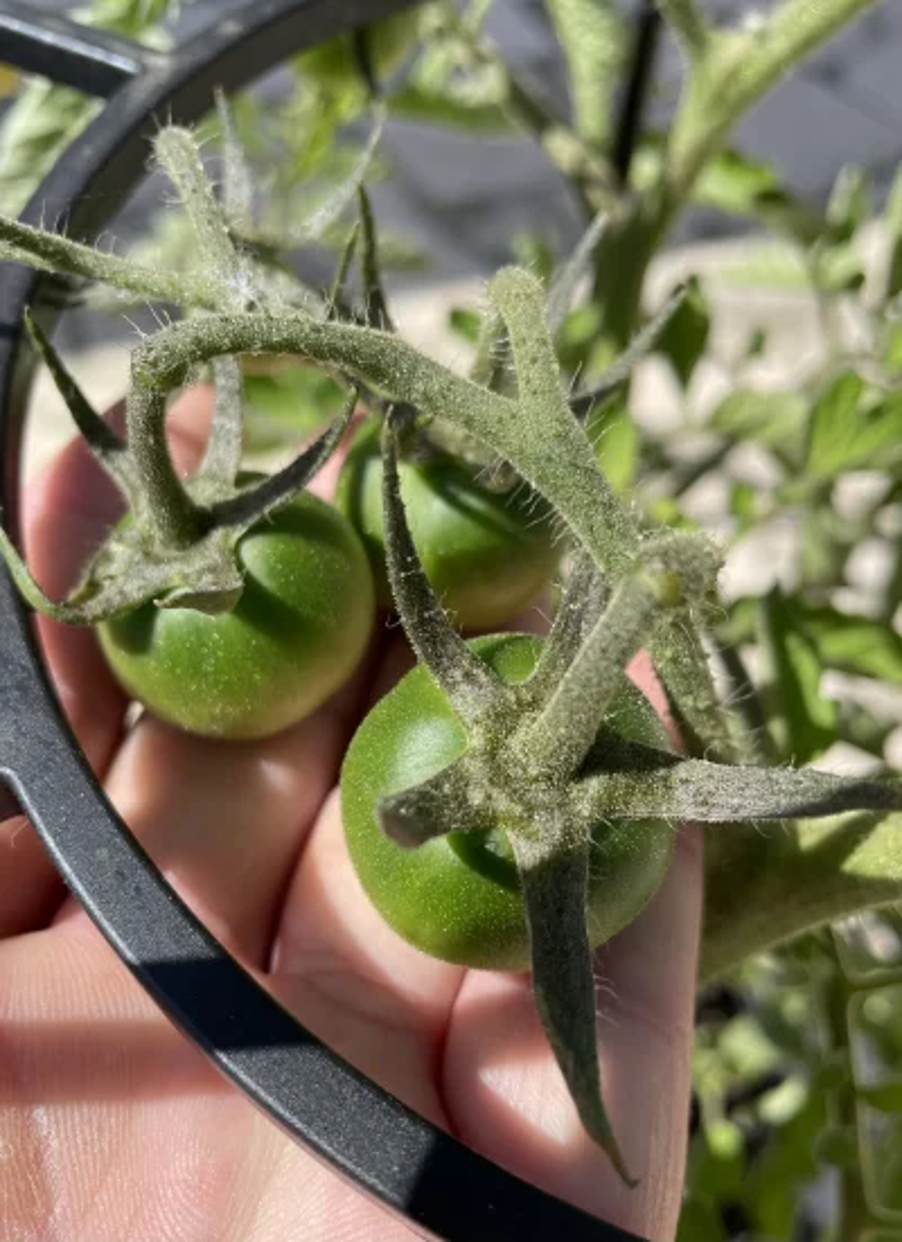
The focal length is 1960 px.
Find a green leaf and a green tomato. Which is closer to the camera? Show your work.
Green leaf: pixel (794, 684), depth ≈ 21.4 cm
Green tomato: pixel (479, 866), depth ≈ 16.9 cm
Comparison: 16.9 < 21.4
Answer: green tomato
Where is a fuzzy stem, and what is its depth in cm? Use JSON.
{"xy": [476, 413], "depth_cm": 15.7}
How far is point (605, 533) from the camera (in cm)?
15.6
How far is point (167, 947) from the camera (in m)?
0.16
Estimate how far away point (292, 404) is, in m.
0.25
